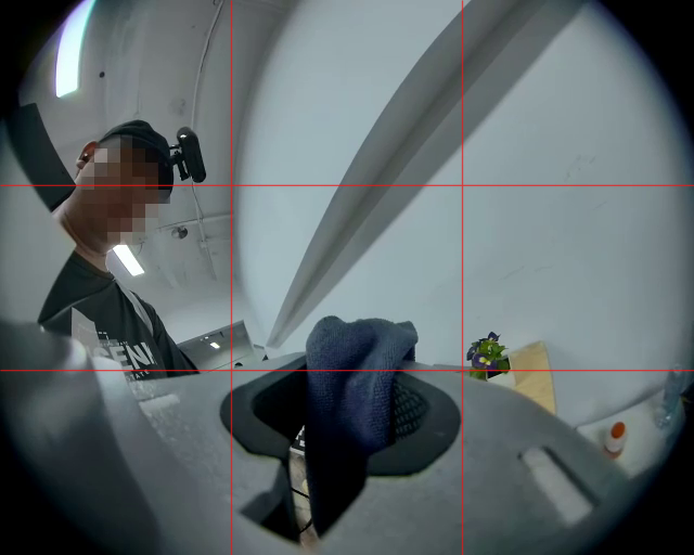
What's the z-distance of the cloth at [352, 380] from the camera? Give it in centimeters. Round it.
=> Looks like 9cm.
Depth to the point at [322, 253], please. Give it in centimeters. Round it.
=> Maybe 84cm.
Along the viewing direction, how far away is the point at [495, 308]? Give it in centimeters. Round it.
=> 37cm.
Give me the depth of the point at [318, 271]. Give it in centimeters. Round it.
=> I'd estimate 97cm.
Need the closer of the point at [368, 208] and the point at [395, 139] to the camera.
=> The point at [395, 139], it seems.
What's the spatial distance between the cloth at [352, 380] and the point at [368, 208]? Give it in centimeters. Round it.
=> It comes to 63cm.
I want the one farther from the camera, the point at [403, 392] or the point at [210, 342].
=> The point at [210, 342], I'd say.
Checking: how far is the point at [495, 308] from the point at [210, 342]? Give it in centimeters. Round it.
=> Best guess: 783cm.
